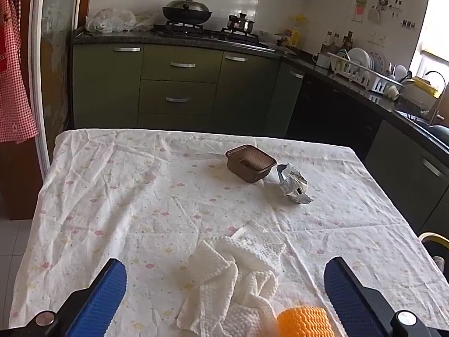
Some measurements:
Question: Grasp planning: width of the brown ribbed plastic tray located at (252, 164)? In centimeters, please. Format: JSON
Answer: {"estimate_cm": 8}

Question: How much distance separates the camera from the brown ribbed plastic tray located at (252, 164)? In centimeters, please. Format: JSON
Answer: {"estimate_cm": 43}

